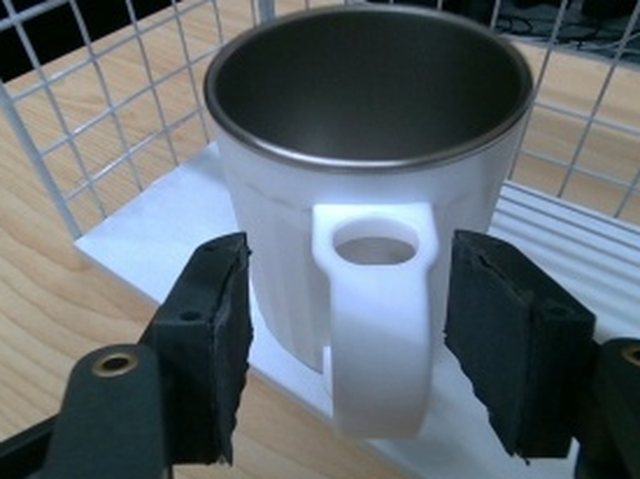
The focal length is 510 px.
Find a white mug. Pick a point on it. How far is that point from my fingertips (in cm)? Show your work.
Where the fingertips would meet: pixel (348, 264), depth ≈ 11.2 cm
White mug: pixel (364, 166), depth ≈ 10.9 cm
Forward = object depth - fingertip depth = 10.9 - 11.2 = -0.3 cm
Right of the fingertips ≈ 0.3 cm
Down from the fingertips ≈ -2.1 cm
Distance = √(forward² + right² + down²) = √((-0.3)² + 0.3² + (-2.1)²) = 2.1 cm
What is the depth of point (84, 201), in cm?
28.6
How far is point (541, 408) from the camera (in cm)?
7.3
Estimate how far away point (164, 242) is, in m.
0.239
